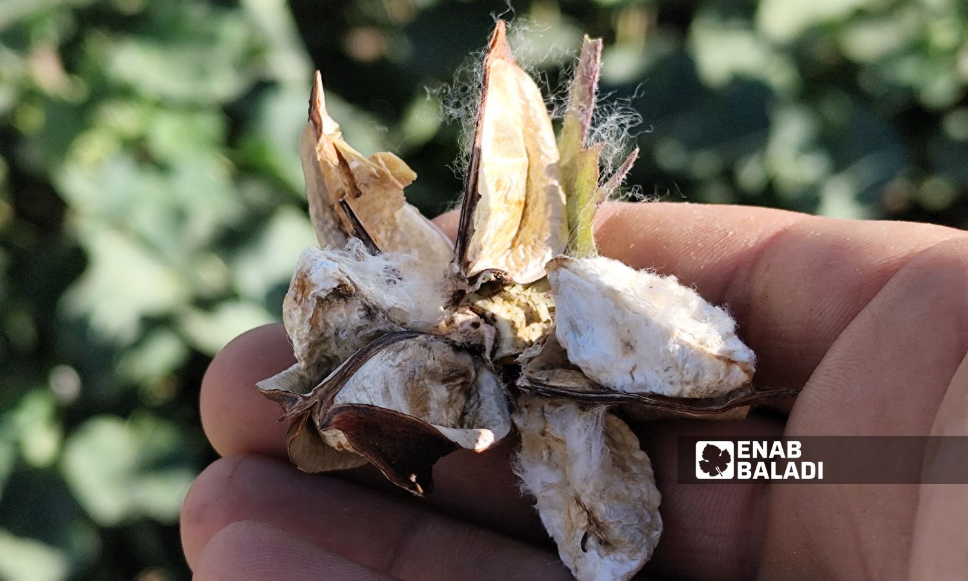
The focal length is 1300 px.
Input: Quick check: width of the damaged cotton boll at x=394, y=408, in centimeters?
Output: 2.0
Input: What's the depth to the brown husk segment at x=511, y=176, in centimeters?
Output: 18.2
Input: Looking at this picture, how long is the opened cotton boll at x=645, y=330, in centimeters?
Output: 2.9
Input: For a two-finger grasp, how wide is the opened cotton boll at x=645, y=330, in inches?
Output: 0.6
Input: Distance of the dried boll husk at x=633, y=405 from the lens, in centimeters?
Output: 17.6
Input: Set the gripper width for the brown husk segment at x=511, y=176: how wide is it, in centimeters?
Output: 1.3
